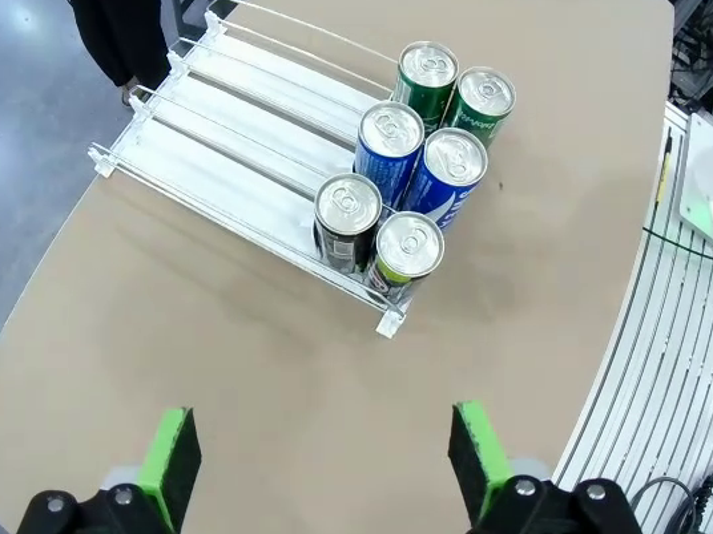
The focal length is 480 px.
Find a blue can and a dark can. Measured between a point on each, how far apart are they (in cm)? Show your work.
Blue can: at (454, 161), depth ≈ 35.3 cm
Dark can: at (347, 202), depth ≈ 36.4 cm
Gap across the image ≈ 8.8 cm
Depth gap = 36.4 - 35.3 = 1.1 cm
Straight-line distance = √(gap across the image² + depth gap²) = √(8.8² + 1.1²) = 8.9 cm
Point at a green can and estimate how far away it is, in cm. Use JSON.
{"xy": [427, 65], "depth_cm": 37.8}
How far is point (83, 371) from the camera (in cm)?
44.9
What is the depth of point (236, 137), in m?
0.510
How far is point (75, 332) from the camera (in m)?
0.459
